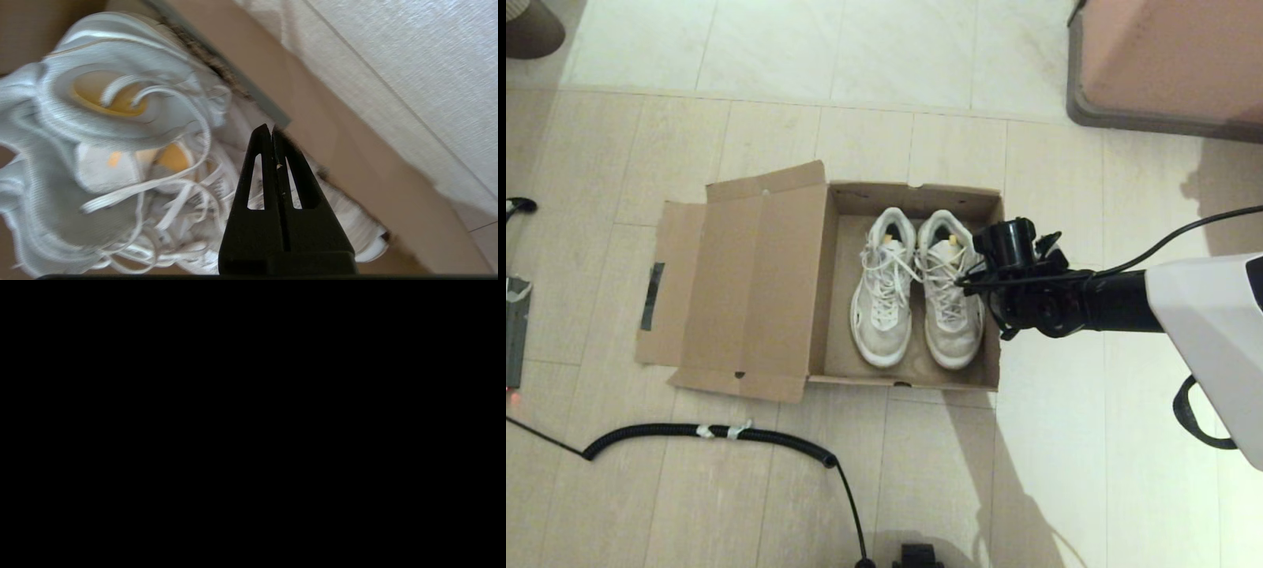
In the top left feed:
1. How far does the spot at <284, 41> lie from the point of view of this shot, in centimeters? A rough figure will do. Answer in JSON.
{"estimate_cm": 22}
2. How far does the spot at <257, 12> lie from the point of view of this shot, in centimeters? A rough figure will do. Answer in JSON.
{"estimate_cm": 21}
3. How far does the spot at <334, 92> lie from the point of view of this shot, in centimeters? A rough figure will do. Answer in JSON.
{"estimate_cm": 23}
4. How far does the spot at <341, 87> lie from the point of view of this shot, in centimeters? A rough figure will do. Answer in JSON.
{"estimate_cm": 23}
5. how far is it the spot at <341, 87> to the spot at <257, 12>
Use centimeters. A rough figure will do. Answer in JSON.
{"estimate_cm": 10}
